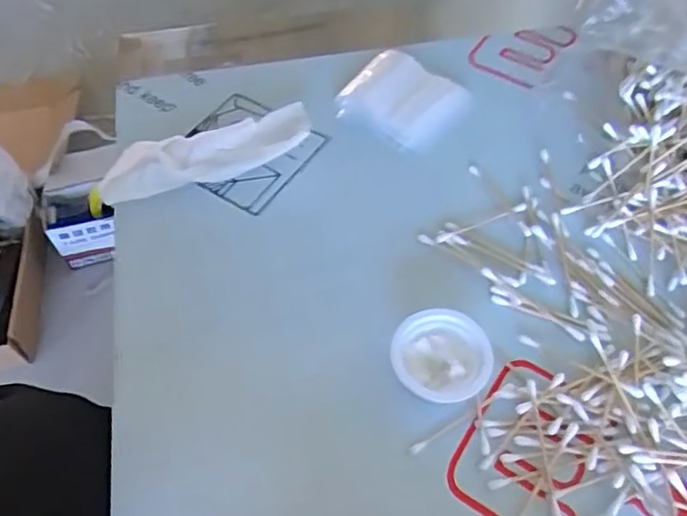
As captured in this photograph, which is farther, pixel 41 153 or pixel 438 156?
pixel 41 153

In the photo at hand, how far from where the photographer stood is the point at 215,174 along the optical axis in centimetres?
42.4

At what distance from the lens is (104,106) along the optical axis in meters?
1.113

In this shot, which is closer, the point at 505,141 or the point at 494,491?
the point at 494,491

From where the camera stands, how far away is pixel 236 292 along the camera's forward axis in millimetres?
390

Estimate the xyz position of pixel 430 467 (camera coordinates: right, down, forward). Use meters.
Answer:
(0.047, 0.113, 0.326)

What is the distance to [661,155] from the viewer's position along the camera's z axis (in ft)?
1.319

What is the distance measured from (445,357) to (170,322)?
17.0 cm

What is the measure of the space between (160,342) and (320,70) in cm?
25.9

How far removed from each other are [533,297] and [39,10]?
1428mm

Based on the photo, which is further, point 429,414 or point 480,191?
point 480,191

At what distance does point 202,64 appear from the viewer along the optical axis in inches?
20.03

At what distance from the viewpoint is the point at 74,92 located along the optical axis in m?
1.112

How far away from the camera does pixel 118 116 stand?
1.616 ft

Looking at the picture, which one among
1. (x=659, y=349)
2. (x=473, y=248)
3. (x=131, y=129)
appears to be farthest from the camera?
(x=131, y=129)

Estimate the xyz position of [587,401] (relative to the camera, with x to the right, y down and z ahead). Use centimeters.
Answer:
(13.7, 8.0, 34.0)

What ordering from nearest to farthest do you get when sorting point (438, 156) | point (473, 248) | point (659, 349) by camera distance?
1. point (659, 349)
2. point (473, 248)
3. point (438, 156)

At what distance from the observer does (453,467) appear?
0.326 metres

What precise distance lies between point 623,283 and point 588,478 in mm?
129

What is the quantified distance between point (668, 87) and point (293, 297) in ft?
0.926

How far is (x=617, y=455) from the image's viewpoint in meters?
0.325

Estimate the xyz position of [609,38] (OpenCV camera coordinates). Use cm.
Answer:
(17.6, -14.6, 40.1)

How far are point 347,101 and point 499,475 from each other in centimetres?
28.9
